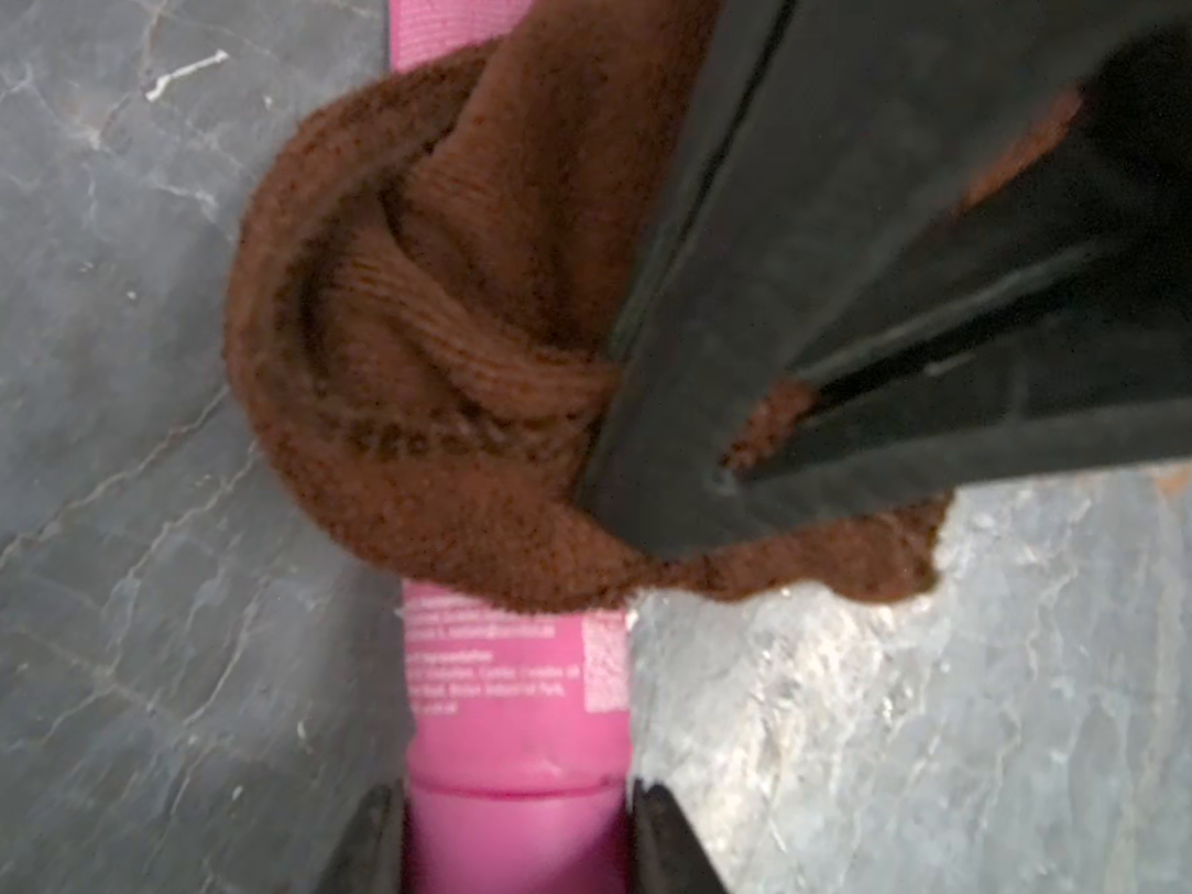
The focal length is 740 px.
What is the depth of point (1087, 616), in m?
0.124
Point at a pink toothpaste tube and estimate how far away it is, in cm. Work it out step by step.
Pixel: (516, 836)
Opposite edges: (407, 810), (625, 810)
Apparent size = 625 - 407 = 218 px
Physical size ≈ 2.5 cm
Distance = focal length * physical size / apparent size = 740 * 2.5 / 218 = 8.5 cm
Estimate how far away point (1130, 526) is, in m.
0.127
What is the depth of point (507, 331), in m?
0.086
